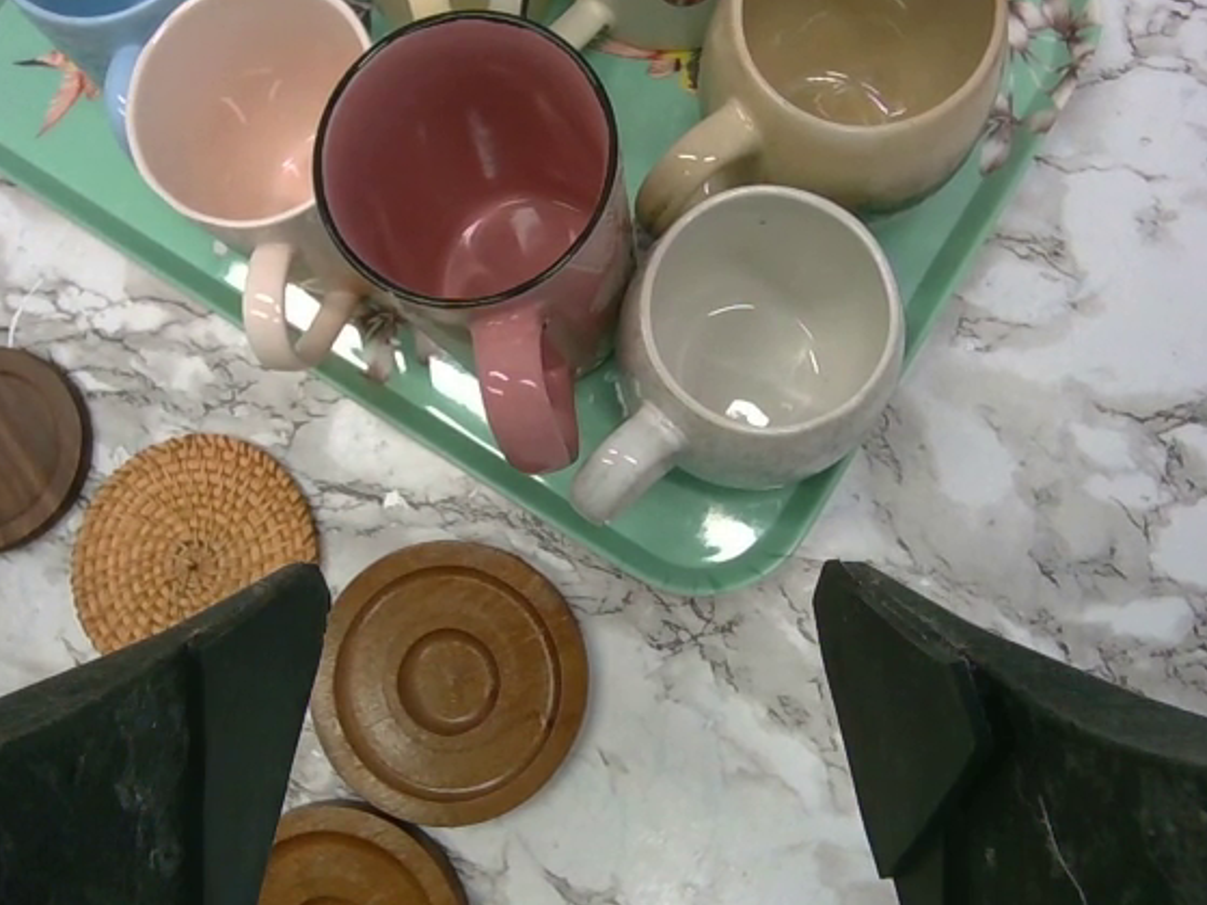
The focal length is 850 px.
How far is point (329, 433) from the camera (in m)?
0.357
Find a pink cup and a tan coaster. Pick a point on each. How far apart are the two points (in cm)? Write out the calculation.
Pink cup: at (471, 197), depth ≈ 32.2 cm
Tan coaster: at (199, 517), depth ≈ 35.2 cm
Offset across the image ≈ 17.0 cm
Depth offset = 35.2 - 32.2 = 3.0 cm
Straight-line distance = sqrt(offset across the image^2 + depth offset^2) = sqrt(17.0^2 + 3.0^2) = 17.3 cm
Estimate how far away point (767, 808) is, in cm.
32.3
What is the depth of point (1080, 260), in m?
0.338
